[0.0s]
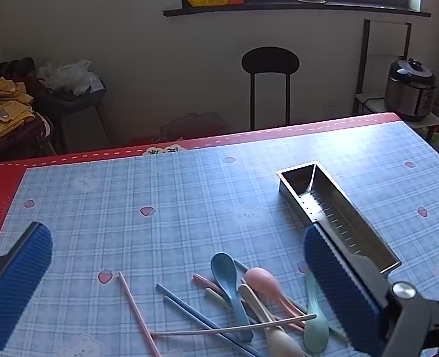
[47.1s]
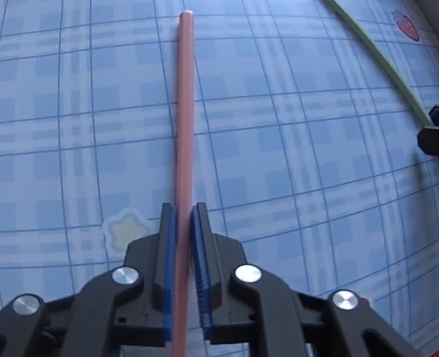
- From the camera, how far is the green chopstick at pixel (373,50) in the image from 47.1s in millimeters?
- 175mm
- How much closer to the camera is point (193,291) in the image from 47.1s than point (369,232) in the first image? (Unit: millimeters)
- 367mm
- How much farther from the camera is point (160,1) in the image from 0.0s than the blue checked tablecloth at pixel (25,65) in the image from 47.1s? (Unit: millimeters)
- 1033mm
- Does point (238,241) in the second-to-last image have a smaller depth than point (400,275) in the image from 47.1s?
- no
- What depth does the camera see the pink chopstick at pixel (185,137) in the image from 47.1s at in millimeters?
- 137mm
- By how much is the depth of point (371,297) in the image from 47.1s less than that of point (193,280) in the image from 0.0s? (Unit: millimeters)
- 331mm
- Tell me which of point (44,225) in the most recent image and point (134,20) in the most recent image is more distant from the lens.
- point (134,20) in the most recent image
